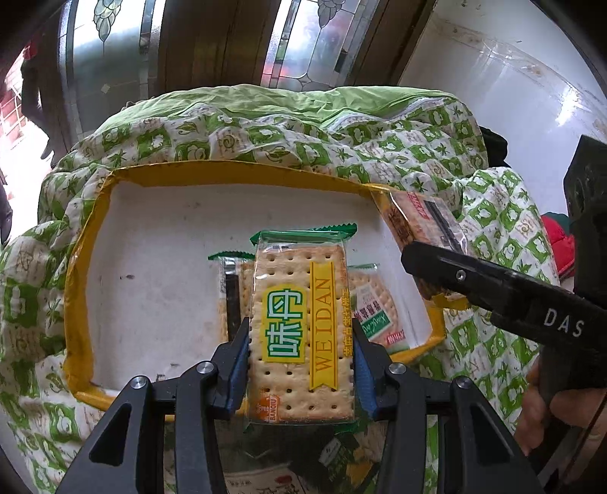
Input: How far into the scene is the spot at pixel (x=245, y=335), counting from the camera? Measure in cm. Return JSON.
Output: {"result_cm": 9.8}
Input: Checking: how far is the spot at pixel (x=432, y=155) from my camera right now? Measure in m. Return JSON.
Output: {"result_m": 0.327}
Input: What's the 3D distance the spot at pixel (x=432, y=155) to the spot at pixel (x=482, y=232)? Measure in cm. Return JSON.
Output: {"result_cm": 16.9}
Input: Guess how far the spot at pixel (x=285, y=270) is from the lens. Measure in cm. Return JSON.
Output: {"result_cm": 11.1}
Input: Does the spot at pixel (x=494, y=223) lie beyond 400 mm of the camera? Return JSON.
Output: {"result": false}
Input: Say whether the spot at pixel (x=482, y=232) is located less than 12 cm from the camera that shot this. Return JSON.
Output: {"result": false}
